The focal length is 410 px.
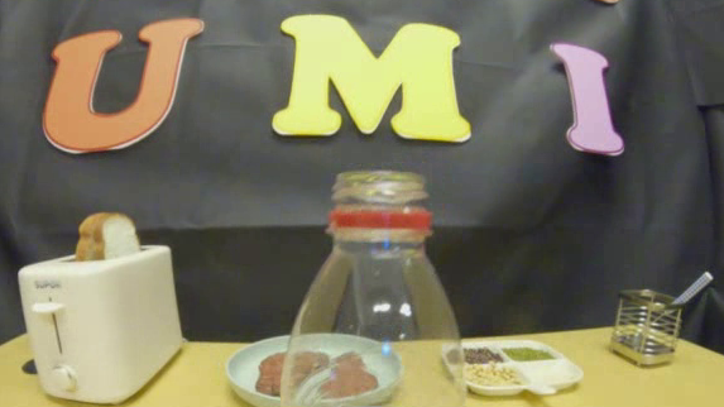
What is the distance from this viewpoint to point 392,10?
0.740m

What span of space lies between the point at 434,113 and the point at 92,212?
603 mm

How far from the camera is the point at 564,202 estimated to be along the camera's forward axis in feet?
2.451

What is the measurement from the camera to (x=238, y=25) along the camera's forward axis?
0.674m

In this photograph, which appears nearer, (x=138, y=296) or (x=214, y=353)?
(x=138, y=296)

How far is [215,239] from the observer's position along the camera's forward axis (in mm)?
606

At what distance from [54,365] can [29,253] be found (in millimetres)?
377

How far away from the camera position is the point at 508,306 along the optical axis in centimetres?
69.7

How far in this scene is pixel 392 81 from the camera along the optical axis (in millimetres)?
708

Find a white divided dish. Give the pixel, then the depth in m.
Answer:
(518, 367), 0.441 m

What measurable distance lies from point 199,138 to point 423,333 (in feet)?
2.008

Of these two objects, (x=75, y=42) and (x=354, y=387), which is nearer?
(x=354, y=387)

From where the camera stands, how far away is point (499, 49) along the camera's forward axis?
77.1cm

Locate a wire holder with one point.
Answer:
(647, 325)

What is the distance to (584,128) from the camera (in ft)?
2.562

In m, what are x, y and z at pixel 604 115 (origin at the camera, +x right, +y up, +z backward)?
(0.528, 0.256, -0.799)

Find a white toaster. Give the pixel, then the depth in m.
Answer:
(100, 322), 0.311 m

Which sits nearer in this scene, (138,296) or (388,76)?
(138,296)

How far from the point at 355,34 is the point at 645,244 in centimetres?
78.9

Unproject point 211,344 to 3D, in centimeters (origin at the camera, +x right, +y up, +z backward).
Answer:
(-21.4, -21.6, -52.0)
